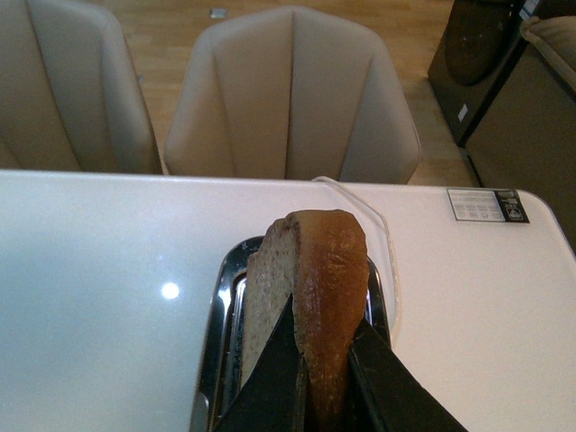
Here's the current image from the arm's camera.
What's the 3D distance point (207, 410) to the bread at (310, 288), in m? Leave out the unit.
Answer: 0.229
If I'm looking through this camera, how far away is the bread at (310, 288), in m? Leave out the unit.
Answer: 0.079
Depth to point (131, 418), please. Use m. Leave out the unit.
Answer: 0.422
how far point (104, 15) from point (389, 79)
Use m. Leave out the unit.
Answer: 0.547
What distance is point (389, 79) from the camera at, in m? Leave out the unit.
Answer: 0.687
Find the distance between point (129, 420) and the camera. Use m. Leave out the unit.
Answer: 0.420
